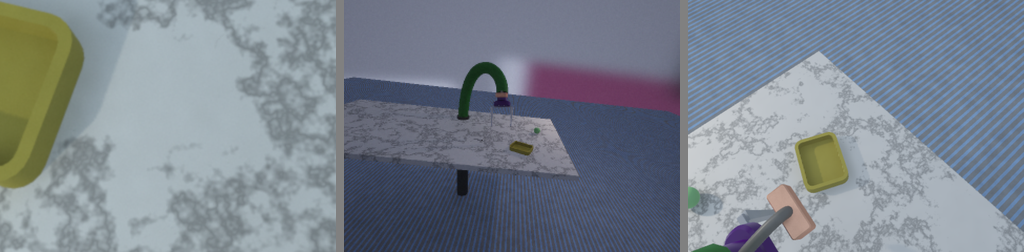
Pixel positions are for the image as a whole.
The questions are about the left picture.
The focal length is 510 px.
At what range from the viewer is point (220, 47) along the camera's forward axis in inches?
10.65

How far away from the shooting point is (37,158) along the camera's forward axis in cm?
25.5

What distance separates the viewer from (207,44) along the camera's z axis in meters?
0.272

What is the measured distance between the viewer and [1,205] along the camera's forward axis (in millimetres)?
263

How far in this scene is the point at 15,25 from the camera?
0.920ft

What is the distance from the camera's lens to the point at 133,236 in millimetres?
249

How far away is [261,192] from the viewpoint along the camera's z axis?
0.807 feet

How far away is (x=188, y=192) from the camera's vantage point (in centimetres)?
25.1
